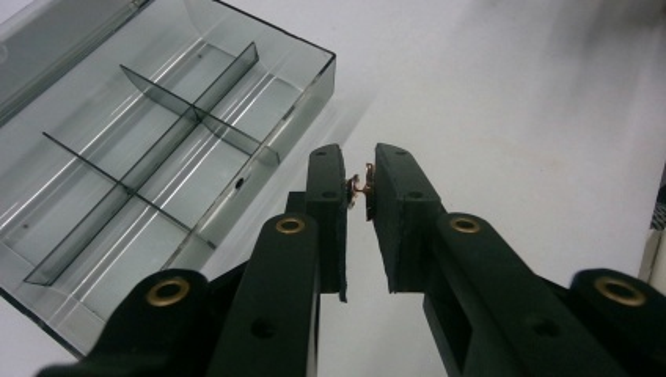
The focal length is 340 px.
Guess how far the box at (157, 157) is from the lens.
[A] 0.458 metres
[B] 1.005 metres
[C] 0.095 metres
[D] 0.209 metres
D
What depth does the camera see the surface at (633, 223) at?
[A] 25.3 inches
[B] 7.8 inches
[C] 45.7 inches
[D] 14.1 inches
B
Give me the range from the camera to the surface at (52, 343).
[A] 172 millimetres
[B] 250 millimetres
A
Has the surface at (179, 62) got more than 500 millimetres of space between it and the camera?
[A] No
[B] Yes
A
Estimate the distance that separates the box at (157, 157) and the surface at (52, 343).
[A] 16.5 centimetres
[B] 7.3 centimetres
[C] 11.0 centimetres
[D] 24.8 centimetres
C
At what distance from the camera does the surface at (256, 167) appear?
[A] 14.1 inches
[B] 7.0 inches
B
